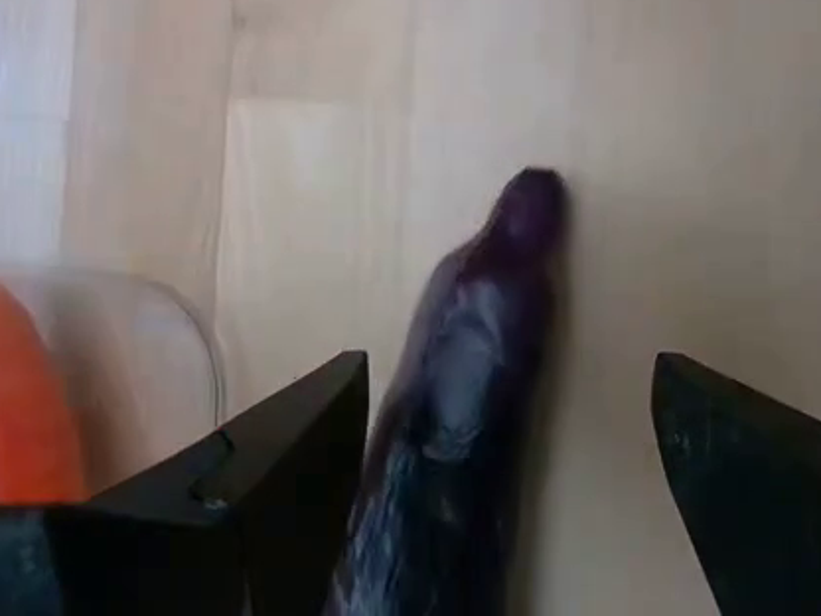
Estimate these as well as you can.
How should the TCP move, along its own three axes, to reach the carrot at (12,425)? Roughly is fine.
left: 112mm, down: 27mm, forward: 26mm

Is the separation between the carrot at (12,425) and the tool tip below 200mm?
yes

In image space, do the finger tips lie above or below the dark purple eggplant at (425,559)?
above

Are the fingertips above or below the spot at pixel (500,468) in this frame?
above

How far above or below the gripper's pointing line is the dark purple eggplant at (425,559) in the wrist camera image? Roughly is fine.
down: 31mm

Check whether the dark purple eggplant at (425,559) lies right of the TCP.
no

